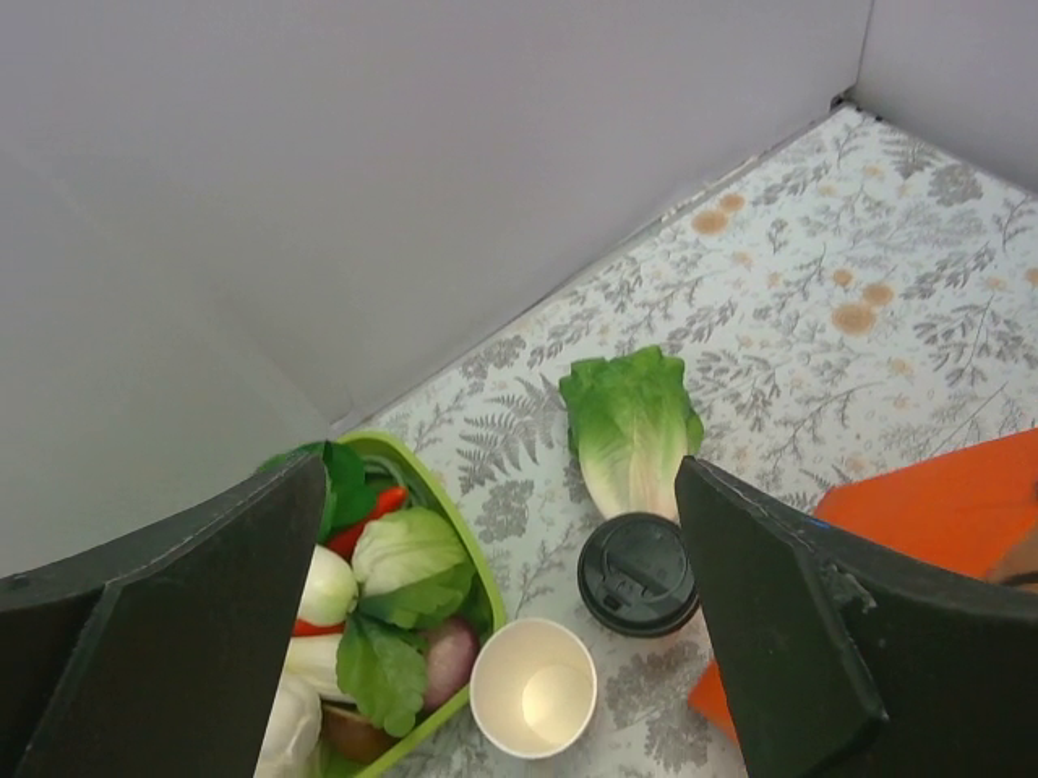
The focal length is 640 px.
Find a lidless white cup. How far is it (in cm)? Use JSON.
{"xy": [536, 679], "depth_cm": 51.9}
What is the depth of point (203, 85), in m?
0.436
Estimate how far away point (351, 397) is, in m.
0.714
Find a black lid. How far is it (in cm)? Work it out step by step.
Pixel: (636, 579)
Edge pixels: (618, 518), (651, 636)
Size in the image = √((651 - 618)² + (636 - 518)²) = 123 px
Actual size ≈ 8.4 cm
Distance = focal length × actual size / size in the image = 640 × 8.4 / 123 = 43.7 cm
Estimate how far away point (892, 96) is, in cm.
78.3
